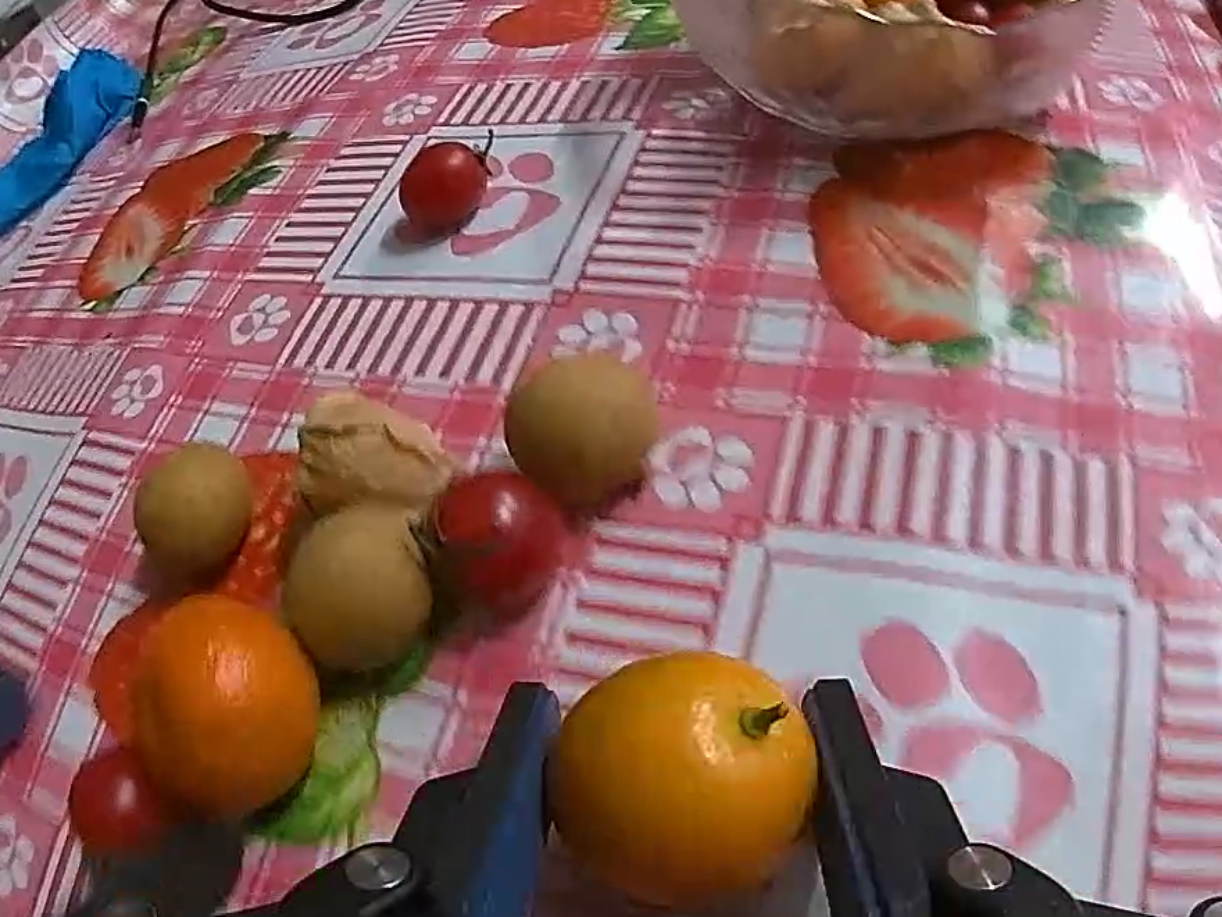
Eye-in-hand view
[request] The blue cloth and the bowl: which is further from the camera?
[A] the bowl [B] the blue cloth
[reply] [B]
[request] 0.042 metres of clearance, enough for the brown fruit seen at x=582, y=416?
[A] Yes [B] No
[reply] [A]
